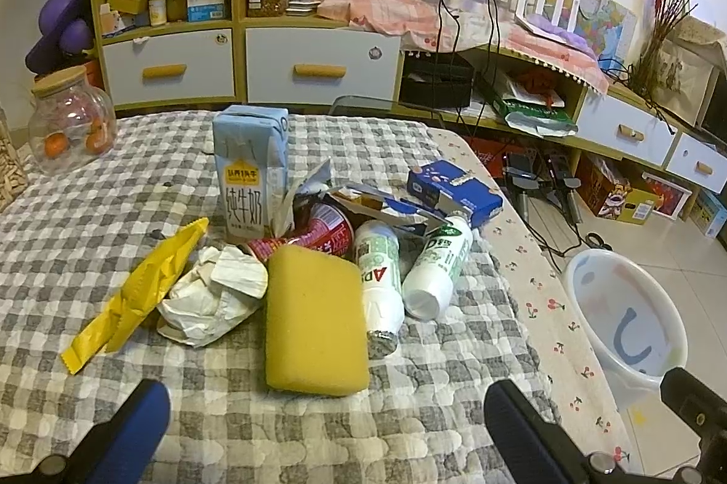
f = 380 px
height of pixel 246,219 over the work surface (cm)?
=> ~3.0 centimeters.
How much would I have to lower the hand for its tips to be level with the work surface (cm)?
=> ~10.1 centimeters.
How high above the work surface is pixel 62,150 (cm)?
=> ~3.0 centimeters.
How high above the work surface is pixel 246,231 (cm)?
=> ~1.8 centimeters.
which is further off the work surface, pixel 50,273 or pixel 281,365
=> Pixel 281,365.
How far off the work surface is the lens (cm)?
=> ~21.8 centimeters.
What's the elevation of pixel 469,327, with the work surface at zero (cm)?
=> ~0.0 centimeters.
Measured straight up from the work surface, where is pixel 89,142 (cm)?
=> ~2.7 centimeters.
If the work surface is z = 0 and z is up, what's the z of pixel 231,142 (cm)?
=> ~9.7 centimeters.
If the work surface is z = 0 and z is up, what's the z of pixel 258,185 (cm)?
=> ~6.3 centimeters.
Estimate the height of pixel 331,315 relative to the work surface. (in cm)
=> ~4.5 centimeters.
